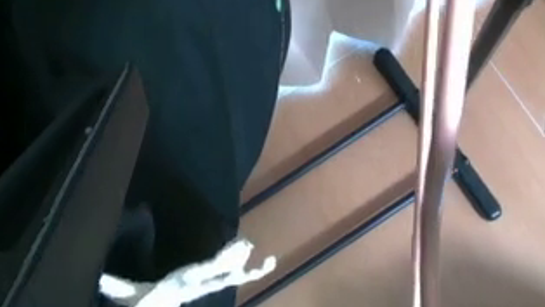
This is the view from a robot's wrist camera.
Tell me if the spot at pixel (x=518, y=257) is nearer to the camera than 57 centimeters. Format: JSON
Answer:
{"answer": false}
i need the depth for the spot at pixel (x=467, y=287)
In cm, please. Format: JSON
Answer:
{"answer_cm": 108.0}
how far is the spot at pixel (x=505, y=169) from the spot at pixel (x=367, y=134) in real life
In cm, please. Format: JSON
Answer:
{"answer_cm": 28.5}
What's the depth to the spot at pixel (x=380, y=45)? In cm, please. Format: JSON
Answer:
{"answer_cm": 116.6}
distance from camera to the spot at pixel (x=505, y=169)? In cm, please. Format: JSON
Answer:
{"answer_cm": 109.9}
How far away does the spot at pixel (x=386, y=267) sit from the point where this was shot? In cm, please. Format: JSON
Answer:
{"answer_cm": 111.6}
